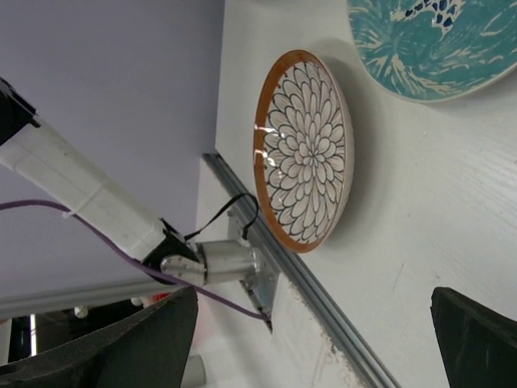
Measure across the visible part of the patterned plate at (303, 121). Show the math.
True size ≈ 19.4 cm
Opposite edges: (303, 50), (303, 252)
Apparent size = 252 − 50 = 202 px
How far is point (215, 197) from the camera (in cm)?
73.1
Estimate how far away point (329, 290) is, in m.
0.437
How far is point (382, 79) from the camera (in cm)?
28.8
